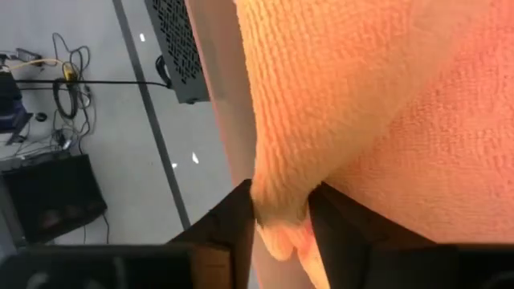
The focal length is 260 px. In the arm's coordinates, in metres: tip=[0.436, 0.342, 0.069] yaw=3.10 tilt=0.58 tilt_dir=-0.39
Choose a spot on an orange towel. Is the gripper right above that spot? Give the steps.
Orange towel: pixel (280, 210)
Where the gripper would land: (283, 192)
Gap right in the image ≈ 0.008 m
Gap up in the image ≈ -0.001 m
Image right, in the arm's axes = (cos(yaw), sin(yaw)) = (cos(3.10), sin(3.10)) = (-0.999, 0.042)
Image up, in the arm's axes = (-sin(yaw), cos(yaw)) = (-0.042, -0.999)
Move = gap right * image right + gap up * image up = 0.008 * (-0.999, 0.042) + (-0.001) * (-0.042, -0.999) = (-0.008, 0.001) m
Target = tip + move = (0.436, 0.342) + (-0.008, 0.001) = (0.428, 0.343) m
Distance to move = sqrt((-0.008)^2 + 0.001^2) = 0.008 m
Lined up (within 0.02 m)? 0.008 < 0.02, so yes
